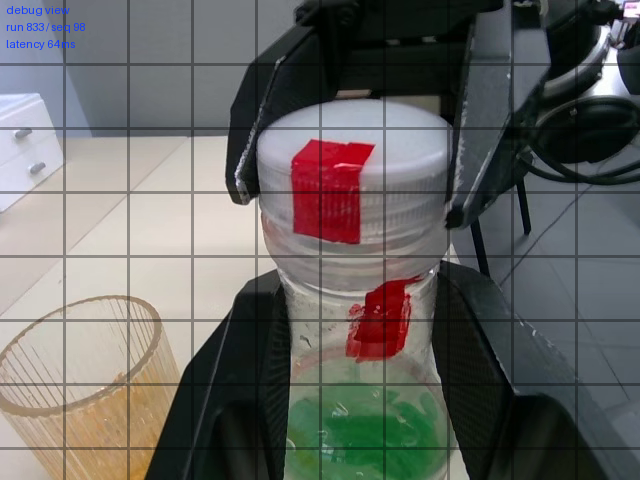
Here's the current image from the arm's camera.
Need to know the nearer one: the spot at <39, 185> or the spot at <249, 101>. spot at <249, 101>
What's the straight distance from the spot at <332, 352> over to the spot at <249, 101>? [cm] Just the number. 5.5
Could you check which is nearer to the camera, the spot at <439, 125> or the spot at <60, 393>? spot at <439, 125>
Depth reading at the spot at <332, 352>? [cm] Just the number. 8.2
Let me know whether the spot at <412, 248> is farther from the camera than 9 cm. no
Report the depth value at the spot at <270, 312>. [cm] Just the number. 7.2
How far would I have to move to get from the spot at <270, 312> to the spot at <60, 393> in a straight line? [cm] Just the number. 18.8
